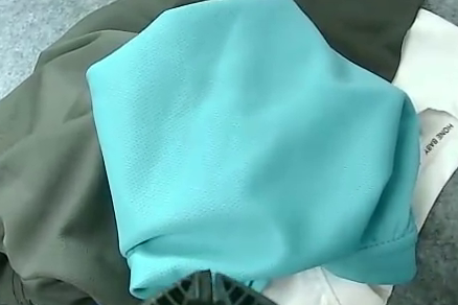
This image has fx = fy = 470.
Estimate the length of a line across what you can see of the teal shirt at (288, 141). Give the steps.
Actual size ≈ 15.7 cm
Opposite edges: (102, 152), (418, 134)
Apparent size = √((418 − 102)² + (152 − 134)²) = 317 px
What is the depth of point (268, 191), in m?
0.203
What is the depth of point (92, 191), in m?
0.232
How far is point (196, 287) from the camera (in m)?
0.127
